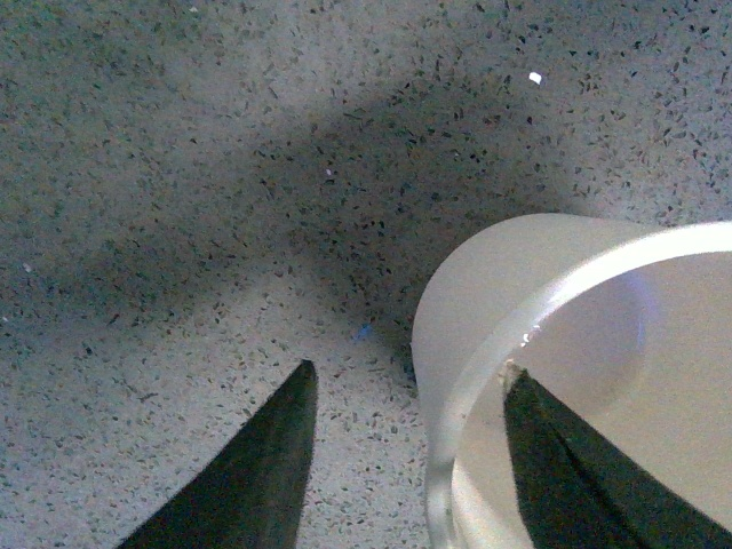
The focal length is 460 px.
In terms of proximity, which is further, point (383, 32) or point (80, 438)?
point (80, 438)

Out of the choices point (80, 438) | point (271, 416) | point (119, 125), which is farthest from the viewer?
point (80, 438)

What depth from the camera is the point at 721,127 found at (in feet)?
0.50

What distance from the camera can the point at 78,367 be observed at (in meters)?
0.16

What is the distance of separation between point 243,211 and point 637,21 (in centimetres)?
14.3

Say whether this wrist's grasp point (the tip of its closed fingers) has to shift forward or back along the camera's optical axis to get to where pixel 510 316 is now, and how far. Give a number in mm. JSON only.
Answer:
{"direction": "back", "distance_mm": 24}

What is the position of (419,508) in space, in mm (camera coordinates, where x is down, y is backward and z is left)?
(88, -176, -21)

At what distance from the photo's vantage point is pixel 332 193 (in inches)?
6.05

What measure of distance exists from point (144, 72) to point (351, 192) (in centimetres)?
7.8

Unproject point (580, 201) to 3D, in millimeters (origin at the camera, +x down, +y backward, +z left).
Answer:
(-27, -156, -74)

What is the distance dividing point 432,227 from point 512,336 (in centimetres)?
8.3

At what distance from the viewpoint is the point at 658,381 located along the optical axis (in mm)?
156

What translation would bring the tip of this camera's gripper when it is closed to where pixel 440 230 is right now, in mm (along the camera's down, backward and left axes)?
(-39, -55, -17)

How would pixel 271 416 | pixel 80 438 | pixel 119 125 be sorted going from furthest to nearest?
pixel 80 438
pixel 119 125
pixel 271 416

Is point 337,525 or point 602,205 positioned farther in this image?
point 337,525

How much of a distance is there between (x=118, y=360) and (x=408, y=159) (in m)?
0.12

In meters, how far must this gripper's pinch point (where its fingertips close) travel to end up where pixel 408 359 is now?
0.06

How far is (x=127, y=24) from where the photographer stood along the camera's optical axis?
14.6 centimetres

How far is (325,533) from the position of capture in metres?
0.18

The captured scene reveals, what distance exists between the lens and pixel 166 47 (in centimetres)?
14.7

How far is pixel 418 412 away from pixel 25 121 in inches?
6.61

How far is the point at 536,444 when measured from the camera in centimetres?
8.3

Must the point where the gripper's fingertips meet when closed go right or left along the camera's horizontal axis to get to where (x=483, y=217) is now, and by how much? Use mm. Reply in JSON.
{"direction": "right", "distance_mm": 31}

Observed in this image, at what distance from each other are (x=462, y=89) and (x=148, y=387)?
15.1 cm

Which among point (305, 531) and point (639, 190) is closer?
point (639, 190)

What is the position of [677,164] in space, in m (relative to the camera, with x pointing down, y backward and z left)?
(-0.040, -0.154, -0.106)

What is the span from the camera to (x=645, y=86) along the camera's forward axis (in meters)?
0.15
